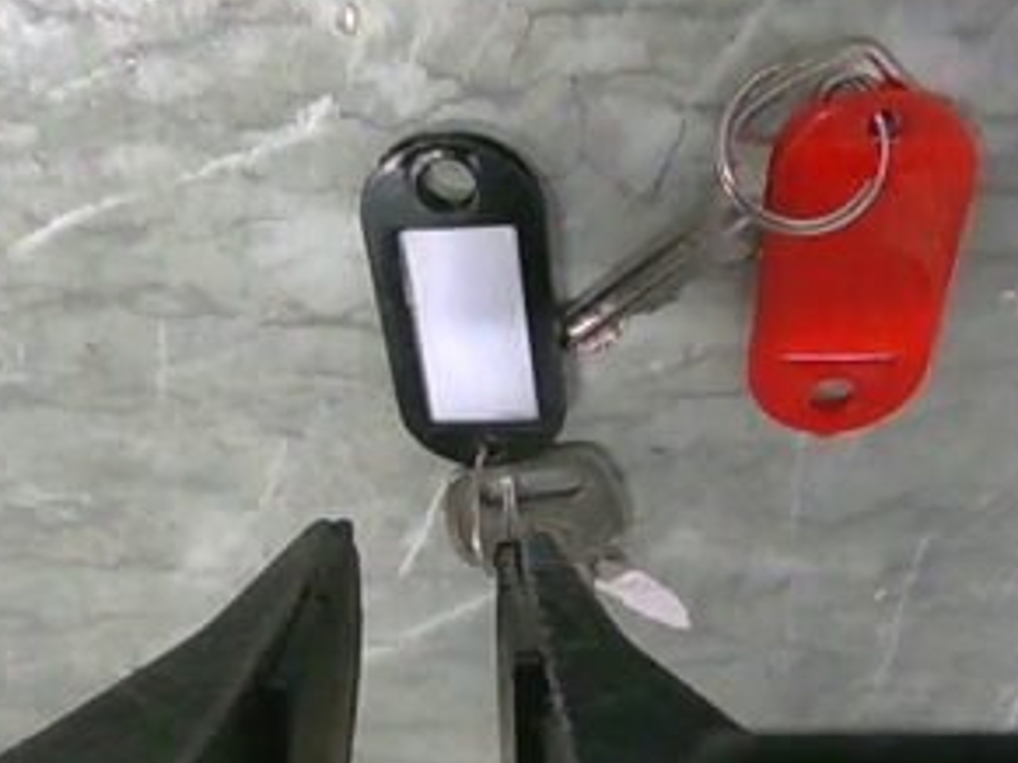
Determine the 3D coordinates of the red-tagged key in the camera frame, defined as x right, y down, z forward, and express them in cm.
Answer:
(4.4, -0.8, 16.4)
